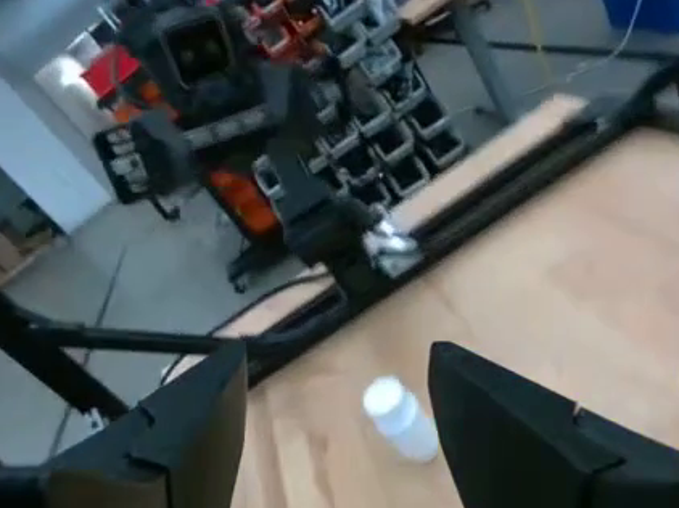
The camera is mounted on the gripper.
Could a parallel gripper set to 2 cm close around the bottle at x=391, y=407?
no
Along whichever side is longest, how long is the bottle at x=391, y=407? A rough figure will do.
around 8 cm
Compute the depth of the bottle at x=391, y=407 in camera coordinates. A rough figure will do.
around 42 cm
